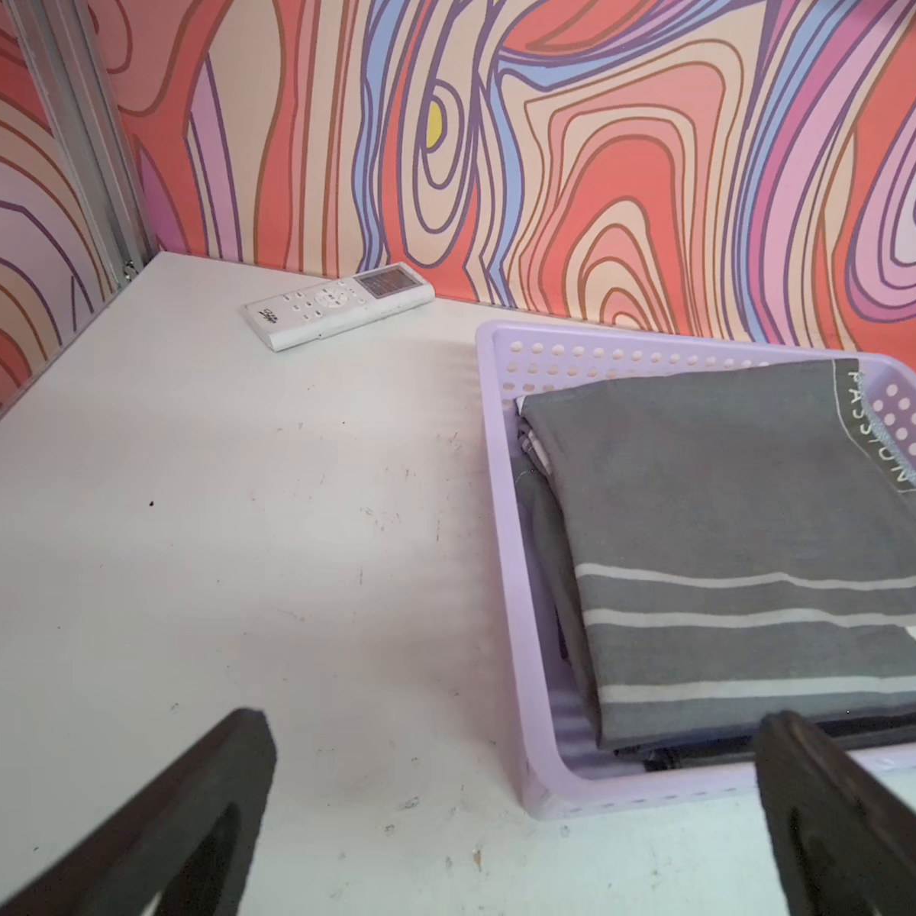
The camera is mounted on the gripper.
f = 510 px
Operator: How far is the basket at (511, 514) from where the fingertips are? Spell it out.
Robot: Six inches
